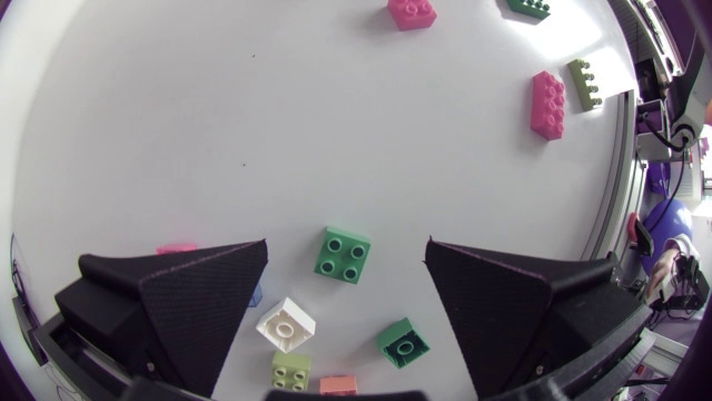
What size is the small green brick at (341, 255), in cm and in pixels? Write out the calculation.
Physical size ≈ 3.0 cm
Edge pixels: (321, 249), (364, 262)
Size in pixels = √((364 - 321)² + (262 - 249)²) = 45 px
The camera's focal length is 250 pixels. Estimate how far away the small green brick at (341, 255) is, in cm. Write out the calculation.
Distance from the camera = focal length · physical size / size in pixels = 250 · 3.0 / 45 = 16.7 cm
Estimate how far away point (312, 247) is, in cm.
18.1
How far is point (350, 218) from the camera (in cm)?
18.2
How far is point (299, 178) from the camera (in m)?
0.18
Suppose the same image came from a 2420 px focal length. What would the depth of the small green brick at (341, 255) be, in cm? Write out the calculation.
Distance from the camera = focal length · physical size / size in pixels = 2420 · 3.0 / 45 = 161.3 cm
